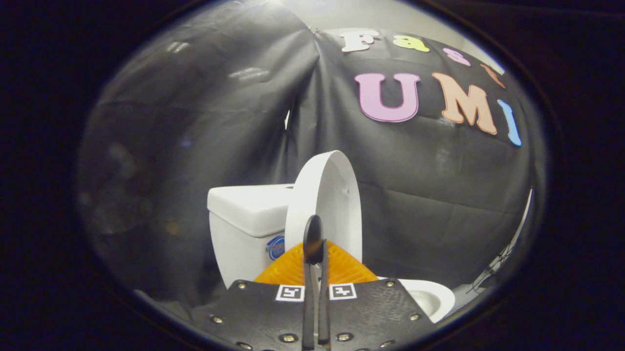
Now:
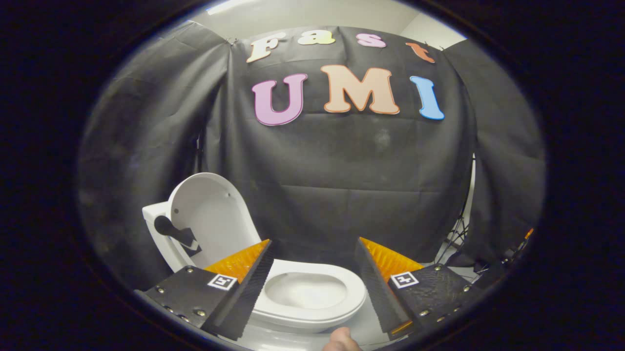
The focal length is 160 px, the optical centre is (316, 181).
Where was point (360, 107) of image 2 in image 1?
[471, 121]
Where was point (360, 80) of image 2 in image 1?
[466, 94]
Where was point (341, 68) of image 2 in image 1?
[449, 78]
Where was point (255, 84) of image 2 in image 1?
[357, 74]
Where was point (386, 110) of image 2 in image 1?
[489, 129]
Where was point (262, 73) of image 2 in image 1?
[364, 65]
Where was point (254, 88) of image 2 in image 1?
[357, 78]
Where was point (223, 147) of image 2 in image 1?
[318, 134]
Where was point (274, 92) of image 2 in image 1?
[383, 86]
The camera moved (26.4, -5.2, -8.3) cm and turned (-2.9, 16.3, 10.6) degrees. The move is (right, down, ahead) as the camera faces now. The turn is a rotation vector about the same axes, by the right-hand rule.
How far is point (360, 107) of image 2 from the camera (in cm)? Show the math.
Match in image 1: (471, 121)
Lens distortion: too large to triangulate
Estimated depth ≈ 61.9 cm
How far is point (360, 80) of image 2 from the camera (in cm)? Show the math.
Match in image 1: (466, 94)
Lens distortion: too large to triangulate
Estimated depth ≈ 59.2 cm
